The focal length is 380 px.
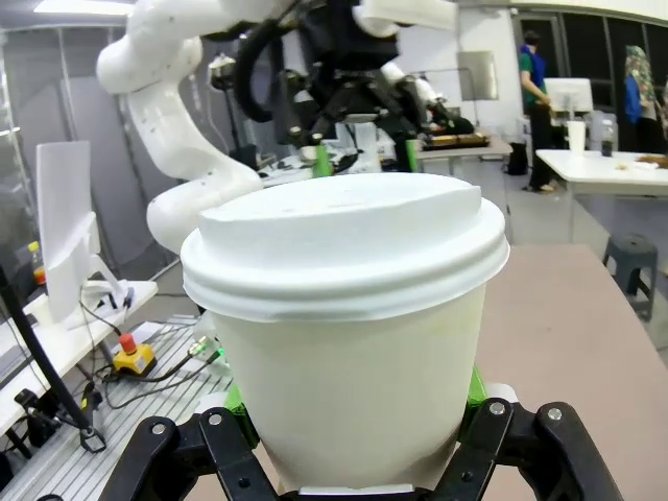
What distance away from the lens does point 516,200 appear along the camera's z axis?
3.565 metres

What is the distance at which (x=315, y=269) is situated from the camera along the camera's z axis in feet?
0.218

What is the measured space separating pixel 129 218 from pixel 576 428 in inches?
149.31

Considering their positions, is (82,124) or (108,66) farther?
(82,124)

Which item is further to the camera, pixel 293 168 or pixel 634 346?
pixel 293 168

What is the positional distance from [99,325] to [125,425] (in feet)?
1.007

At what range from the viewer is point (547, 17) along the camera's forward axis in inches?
167.27

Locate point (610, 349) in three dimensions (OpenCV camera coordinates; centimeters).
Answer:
(38.7, 12.6, 42.3)

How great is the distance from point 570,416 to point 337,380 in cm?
6.6

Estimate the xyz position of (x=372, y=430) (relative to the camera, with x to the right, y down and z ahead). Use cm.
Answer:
(0.9, 3.9, 8.1)

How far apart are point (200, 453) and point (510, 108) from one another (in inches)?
246.19

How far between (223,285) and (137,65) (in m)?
0.703

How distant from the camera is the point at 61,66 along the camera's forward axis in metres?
2.275

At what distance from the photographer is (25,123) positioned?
6.754 ft

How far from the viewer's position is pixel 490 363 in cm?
46.9

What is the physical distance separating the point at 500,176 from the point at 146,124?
4.612 m

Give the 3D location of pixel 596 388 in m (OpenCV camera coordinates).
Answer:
(0.325, 0.160, 0.372)

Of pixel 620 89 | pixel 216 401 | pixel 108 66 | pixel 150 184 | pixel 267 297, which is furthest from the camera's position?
pixel 620 89

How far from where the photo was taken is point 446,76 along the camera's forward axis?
531.7 centimetres

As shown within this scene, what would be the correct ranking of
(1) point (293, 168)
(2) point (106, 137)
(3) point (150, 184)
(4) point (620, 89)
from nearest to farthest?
(1) point (293, 168)
(2) point (106, 137)
(3) point (150, 184)
(4) point (620, 89)

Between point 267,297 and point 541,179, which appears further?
point 541,179

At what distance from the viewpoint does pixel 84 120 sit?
2.632 m

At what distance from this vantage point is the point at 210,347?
783 mm
